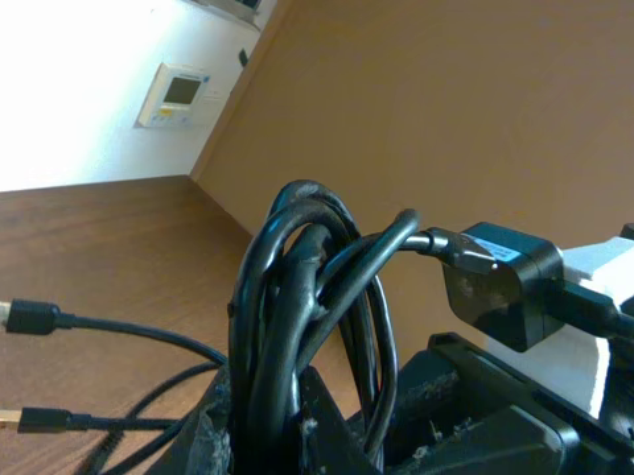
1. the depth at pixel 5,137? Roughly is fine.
It's 57 cm away.
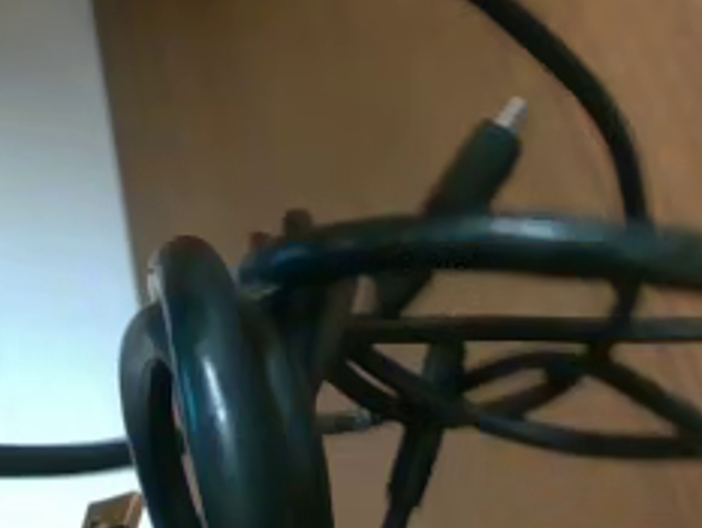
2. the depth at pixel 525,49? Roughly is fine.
It's 46 cm away.
